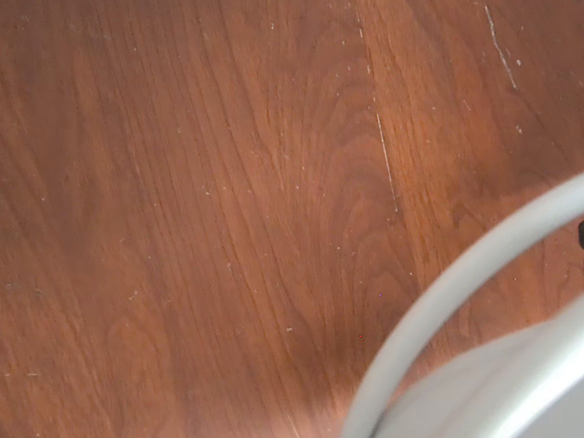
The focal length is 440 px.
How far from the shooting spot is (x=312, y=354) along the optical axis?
0.740 ft

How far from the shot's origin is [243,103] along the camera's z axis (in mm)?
236

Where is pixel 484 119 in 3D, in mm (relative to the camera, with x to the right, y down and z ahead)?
(124, -58, 278)

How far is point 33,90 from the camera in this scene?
212 millimetres

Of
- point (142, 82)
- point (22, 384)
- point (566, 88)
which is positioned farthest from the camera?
point (566, 88)

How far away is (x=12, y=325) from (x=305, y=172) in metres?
0.146

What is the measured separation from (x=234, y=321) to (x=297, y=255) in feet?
0.147

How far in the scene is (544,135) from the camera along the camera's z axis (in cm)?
29.1

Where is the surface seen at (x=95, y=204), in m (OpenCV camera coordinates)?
(-0.086, -0.004, 0.210)

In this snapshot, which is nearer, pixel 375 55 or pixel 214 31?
pixel 214 31

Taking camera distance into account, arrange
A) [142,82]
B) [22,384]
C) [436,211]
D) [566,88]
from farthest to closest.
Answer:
[566,88], [436,211], [142,82], [22,384]

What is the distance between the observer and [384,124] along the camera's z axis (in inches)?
10.13

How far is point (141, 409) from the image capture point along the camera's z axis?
201mm

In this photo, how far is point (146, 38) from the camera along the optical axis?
8.98 inches

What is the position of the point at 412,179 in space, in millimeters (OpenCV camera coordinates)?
(72, -20, 257)

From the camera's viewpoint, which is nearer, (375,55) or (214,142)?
(214,142)

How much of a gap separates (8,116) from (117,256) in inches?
2.68

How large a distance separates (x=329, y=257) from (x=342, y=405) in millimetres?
75

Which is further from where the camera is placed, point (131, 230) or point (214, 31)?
point (214, 31)

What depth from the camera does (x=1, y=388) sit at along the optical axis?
0.189 meters

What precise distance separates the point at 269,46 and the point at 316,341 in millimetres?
146

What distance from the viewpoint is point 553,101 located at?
29.7cm

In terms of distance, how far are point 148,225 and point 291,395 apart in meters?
0.104
